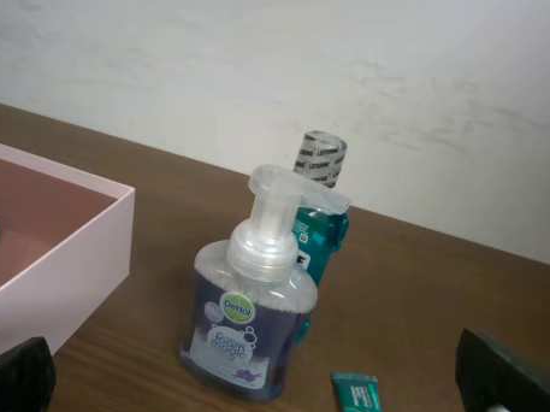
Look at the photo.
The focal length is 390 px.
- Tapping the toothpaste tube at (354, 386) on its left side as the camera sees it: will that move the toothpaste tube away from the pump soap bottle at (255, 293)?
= yes
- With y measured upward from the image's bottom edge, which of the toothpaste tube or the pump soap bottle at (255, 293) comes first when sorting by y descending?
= the pump soap bottle
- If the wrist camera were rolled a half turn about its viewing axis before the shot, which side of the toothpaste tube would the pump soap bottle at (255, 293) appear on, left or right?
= right
